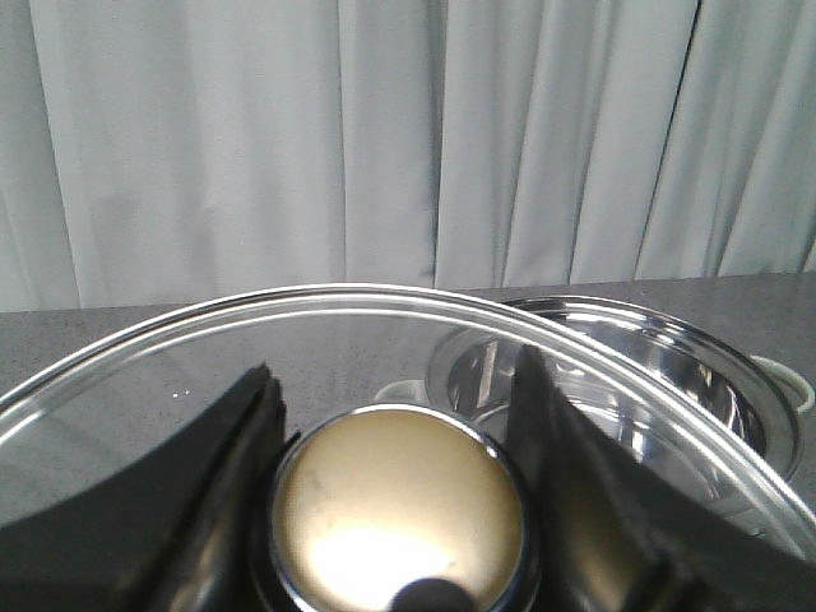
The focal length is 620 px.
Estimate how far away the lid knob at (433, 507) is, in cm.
9.6
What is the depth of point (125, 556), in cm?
6.4
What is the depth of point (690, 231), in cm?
86.0
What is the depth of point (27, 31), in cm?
61.7
